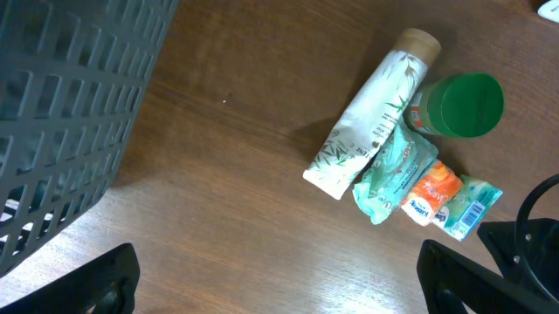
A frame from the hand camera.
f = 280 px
If the image were mirrored left to right before planning, on which side, left or right, would the blue-green packet at (460, 214) appear?
Options: left | right

left

If the gripper swept sideways toward the lid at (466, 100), which of its sides, right or left, would the gripper reach first, as seen from the camera?
Options: right | left

left

If grasping right here misses the lid, was the gripper too far to the right or left in the camera view?
Options: right | left

left

To get rid of the blue-green packet at (460, 214) with a single half-width crop, which side should I cut away, left or right?
Options: right | left

right

If the arm reached for the image centre instead of the grey basket at (80, 46), which way would it be off from the grey basket at (80, 46), left or right?
Options: left | right

right

